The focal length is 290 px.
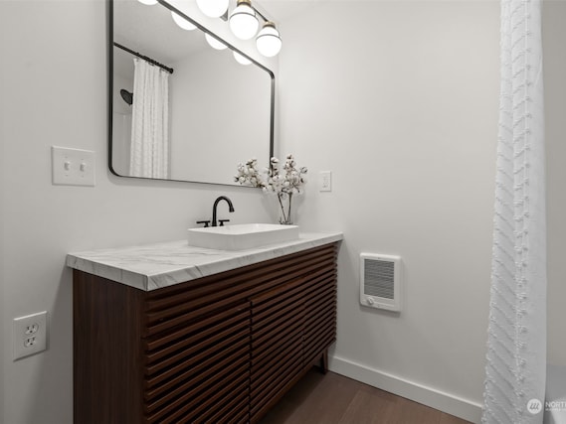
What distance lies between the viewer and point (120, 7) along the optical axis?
115 cm

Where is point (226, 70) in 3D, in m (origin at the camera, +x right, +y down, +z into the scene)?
(-0.34, -0.86, 1.72)

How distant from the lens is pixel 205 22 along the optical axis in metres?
1.56

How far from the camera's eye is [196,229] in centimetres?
118

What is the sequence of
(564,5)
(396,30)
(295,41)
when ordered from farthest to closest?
(295,41)
(396,30)
(564,5)

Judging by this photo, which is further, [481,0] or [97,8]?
[481,0]

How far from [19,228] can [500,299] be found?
5.57 feet

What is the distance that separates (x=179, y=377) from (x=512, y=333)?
1.16 metres

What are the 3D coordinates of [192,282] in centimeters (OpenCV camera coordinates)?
(-28, 22, 87)

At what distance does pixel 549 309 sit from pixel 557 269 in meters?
0.18

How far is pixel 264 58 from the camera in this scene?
1.98 metres

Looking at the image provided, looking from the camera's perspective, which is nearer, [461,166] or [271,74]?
[461,166]

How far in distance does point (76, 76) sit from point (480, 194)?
180 centimetres

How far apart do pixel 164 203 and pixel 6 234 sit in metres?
0.56

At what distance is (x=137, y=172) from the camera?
1.23m

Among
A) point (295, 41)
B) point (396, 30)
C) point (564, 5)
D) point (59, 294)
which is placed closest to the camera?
point (59, 294)

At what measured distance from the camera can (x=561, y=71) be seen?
1.22 meters

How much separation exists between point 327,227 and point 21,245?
1476 mm

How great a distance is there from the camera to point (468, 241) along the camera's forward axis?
1.42 m

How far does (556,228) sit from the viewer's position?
4.02 feet

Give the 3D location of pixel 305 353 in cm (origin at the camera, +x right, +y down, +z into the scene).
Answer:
(12, 74, 149)

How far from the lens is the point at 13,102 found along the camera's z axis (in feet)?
2.96
